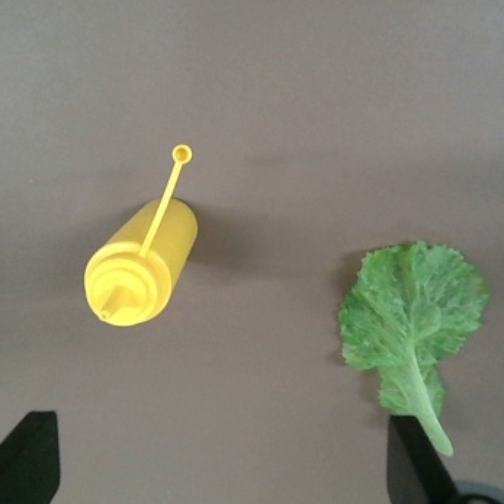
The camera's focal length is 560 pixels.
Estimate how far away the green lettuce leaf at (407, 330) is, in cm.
45.5
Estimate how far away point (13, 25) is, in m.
0.405
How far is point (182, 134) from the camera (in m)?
0.425
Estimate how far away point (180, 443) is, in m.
0.483
